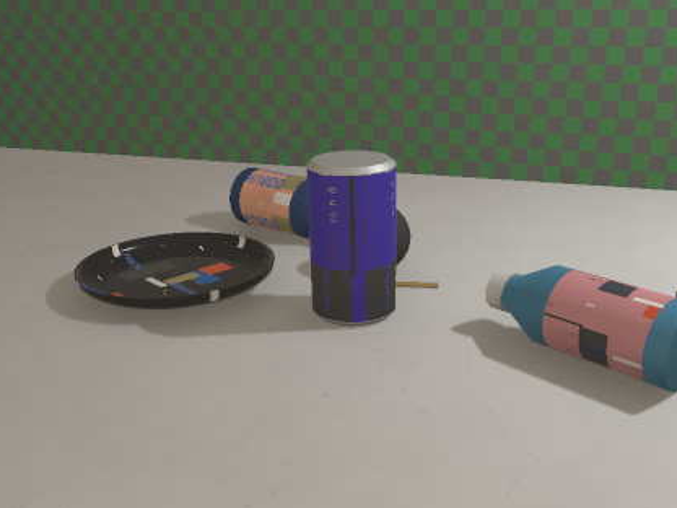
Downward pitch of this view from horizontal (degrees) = 19
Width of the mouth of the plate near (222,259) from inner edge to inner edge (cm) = 17
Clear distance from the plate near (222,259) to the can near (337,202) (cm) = 5
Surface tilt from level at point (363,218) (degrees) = 90
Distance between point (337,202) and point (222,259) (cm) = 21
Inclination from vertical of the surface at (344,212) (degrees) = 0
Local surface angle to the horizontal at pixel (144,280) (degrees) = 0
